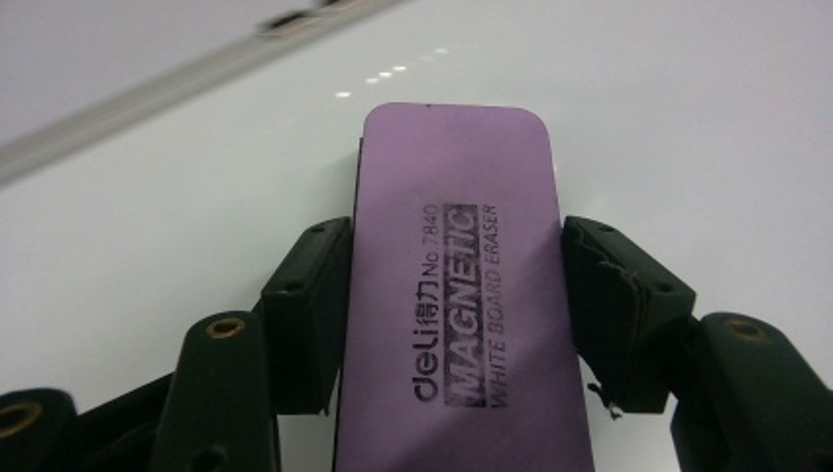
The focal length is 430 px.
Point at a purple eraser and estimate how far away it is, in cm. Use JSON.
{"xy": [464, 400], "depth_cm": 7.7}
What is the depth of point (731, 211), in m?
0.14
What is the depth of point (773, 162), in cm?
14.4
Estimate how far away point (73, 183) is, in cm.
14.4
